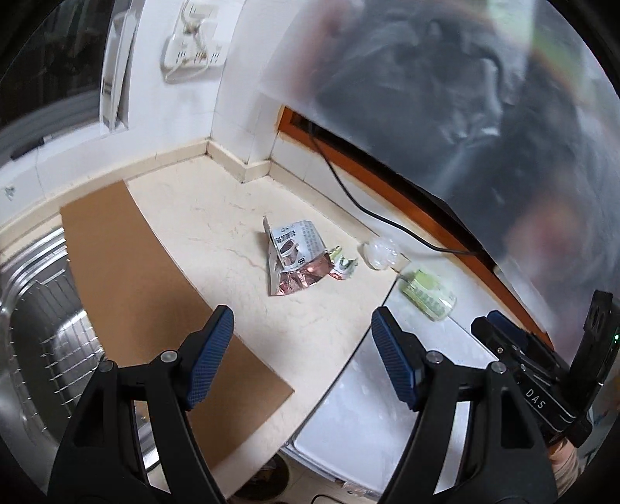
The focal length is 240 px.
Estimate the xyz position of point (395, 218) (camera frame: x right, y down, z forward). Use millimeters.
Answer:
(183, -53, 462)

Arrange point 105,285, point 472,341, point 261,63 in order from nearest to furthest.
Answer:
point 105,285
point 261,63
point 472,341

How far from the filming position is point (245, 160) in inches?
21.17

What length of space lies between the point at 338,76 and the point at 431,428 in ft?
1.38

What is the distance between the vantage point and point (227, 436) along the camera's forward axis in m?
0.20

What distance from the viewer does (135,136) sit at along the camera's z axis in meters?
0.39

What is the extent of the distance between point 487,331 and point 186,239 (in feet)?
1.46

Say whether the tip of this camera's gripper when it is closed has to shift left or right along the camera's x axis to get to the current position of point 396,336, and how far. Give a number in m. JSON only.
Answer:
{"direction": "right", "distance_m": 0.039}

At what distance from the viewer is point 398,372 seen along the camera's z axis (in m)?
0.08

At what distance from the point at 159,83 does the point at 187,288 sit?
0.43 metres

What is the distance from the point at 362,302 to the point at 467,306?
0.843 ft

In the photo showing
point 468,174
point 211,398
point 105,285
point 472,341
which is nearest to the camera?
point 211,398

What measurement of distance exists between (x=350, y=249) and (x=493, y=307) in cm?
35.9

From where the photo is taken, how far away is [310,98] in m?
0.34

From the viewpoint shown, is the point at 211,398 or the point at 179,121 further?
the point at 179,121

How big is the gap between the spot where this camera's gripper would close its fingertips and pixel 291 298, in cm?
25.8

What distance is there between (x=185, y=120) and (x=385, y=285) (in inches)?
23.63

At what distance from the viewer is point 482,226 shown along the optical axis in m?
0.33

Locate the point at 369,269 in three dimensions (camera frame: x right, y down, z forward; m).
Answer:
(0.134, 0.052, 0.488)

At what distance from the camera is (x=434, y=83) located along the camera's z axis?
25.7 centimetres

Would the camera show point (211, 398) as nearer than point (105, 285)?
Yes

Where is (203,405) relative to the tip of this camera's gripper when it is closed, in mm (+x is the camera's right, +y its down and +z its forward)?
(-121, 157, 88)

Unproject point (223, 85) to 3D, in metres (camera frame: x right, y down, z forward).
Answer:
(-0.198, -0.388, 0.467)

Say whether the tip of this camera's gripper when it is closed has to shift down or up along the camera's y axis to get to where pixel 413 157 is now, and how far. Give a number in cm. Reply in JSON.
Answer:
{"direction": "up", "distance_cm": 16.6}

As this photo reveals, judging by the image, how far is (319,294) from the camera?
405mm

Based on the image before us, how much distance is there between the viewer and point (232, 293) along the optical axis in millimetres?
351
